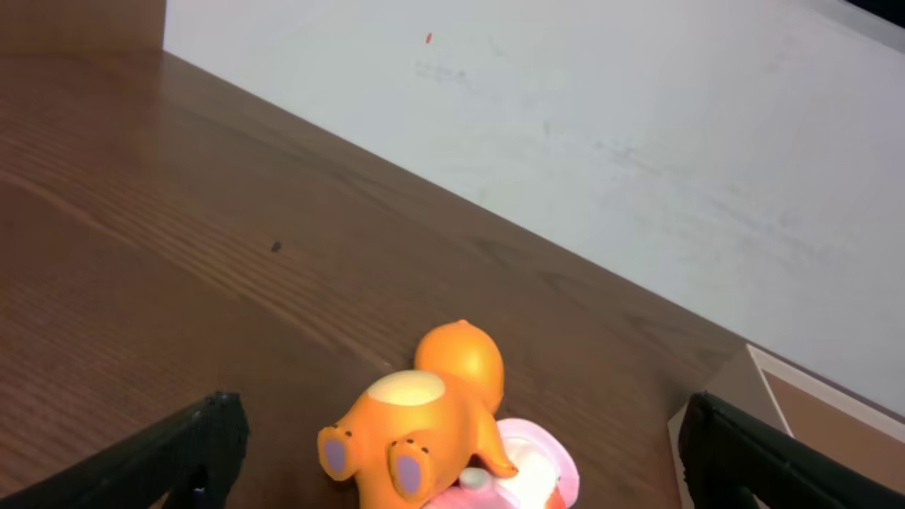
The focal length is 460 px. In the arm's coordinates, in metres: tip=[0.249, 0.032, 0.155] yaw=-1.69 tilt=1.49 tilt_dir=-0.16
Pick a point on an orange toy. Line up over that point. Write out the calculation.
Orange toy: at (413, 430)
Going straight down, the gripper lands: below the picture
Error right in the picture ≈ 0.022 m
Error up in the picture ≈ 0.075 m
Picture right, in the arm's axes = (cos(yaw), sin(yaw)) = (cos(-1.69), sin(-1.69)) = (-0.119, -0.993)
Picture up, in the arm's axes = (-sin(yaw), cos(yaw)) = (0.993, -0.119)
Move = error right × picture right + error up × picture up = 0.022 × (-0.119, -0.993) + 0.075 × (0.993, -0.119) = (0.072, -0.031) m
Target = tip + move = (0.249, 0.032) + (0.072, -0.031) = (0.321, 0.001) m
Distance to move = √(0.072² + (-0.031)²) = 0.078 m
Already lined up (within 0.02 m)? 0.078 ≥ 0.02, so no
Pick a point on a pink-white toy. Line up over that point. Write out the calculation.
Pink-white toy: at (542, 488)
Going straight down, the gripper lands: below the picture
Error right in the picture ≈ 0.100 m
Error up in the picture ≈ 0.075 m
Picture right, in the arm's axes = (cos(yaw), sin(yaw)) = (cos(-1.69), sin(-1.69)) = (-0.119, -0.993)
Picture up, in the arm's axes = (-sin(yaw), cos(yaw)) = (0.993, -0.119)
Move = error right × picture right + error up × picture up = 0.100 × (-0.119, -0.993) + 0.075 × (0.993, -0.119) = (0.063, -0.108) m
Target = tip + move = (0.249, 0.032) + (0.063, -0.108) = (0.312, -0.076) m
Distance to move = √(0.063² + (-0.108)²) = 0.125 m
Already lined up (within 0.02 m)? 0.125 ≥ 0.02, so no
